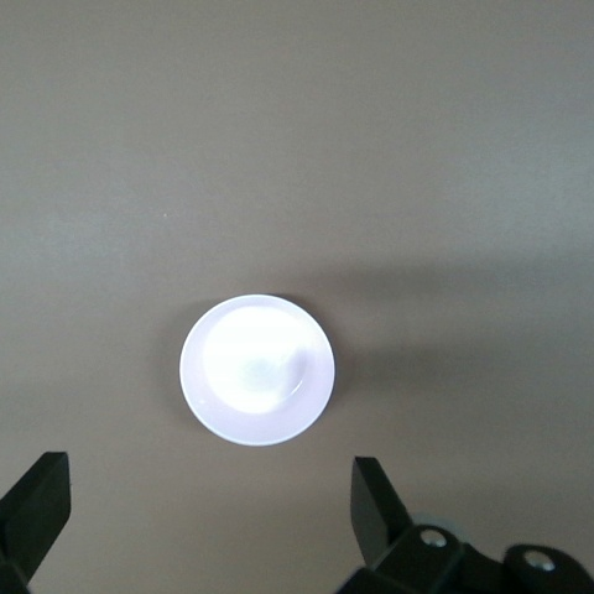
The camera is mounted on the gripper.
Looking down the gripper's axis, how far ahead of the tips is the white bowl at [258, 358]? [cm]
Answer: About 24.8 cm.
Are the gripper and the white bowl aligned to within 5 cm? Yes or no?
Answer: Yes.
